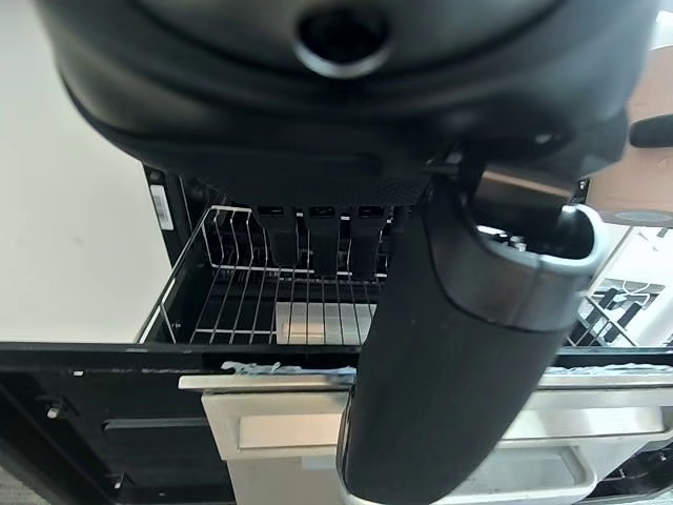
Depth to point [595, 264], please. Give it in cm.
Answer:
About 5.5 centimeters from the camera.
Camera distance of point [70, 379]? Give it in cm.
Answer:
Looks like 16.3 centimeters.
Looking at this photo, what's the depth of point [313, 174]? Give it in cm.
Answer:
Close to 6.4 centimeters.
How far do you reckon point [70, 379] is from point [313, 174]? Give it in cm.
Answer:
Approximately 18.5 centimeters.
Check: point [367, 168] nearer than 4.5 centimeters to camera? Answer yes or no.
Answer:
no
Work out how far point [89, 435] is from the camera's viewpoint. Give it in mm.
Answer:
I'd estimate 194 millimeters.
